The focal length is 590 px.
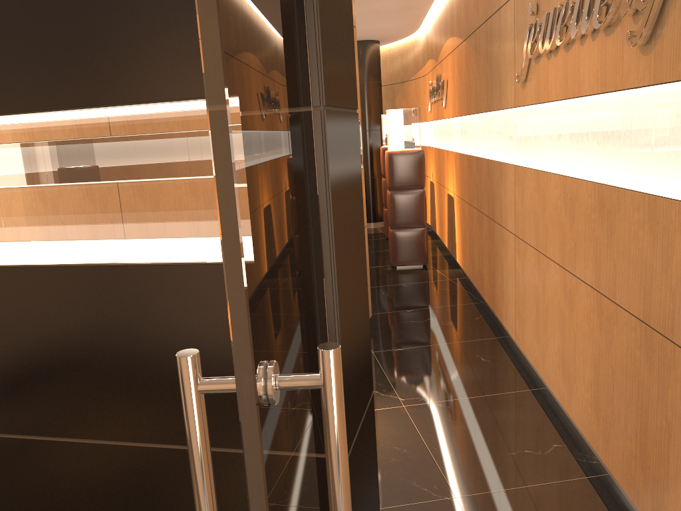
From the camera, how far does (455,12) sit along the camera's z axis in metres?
6.49

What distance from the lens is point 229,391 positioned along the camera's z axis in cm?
62

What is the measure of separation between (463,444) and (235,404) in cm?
211

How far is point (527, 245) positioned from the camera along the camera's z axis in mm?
4031

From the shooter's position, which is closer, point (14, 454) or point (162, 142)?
point (162, 142)

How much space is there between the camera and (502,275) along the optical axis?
4856mm

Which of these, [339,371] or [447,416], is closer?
[339,371]

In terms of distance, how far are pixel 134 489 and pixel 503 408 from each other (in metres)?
2.59

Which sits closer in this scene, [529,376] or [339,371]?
[339,371]

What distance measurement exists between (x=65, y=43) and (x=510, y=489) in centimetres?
266

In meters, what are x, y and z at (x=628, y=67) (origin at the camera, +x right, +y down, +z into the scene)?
(1.16, -0.76, 2.38)

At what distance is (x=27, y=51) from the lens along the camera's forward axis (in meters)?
1.48

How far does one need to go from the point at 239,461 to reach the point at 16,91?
44.3 inches

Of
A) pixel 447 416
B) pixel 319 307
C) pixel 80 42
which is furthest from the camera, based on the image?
pixel 447 416

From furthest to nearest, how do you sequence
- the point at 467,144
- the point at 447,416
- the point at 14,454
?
the point at 467,144 → the point at 447,416 → the point at 14,454

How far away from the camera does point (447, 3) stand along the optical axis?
22.9 feet

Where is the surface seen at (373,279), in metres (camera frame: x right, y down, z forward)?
(0.40, 0.29, 7.12)

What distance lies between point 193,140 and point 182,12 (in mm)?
291

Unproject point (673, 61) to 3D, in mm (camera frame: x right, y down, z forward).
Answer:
(1148, -669, 2035)

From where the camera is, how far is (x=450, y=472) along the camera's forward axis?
3.06 metres

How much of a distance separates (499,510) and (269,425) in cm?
248

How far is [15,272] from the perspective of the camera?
1.63 metres

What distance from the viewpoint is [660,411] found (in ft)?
7.43
